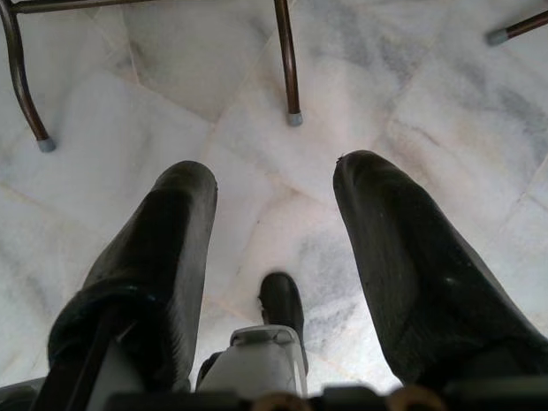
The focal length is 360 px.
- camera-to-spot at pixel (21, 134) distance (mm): 670
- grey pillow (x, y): grey pillow not visible
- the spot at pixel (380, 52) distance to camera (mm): 668
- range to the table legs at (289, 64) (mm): 579
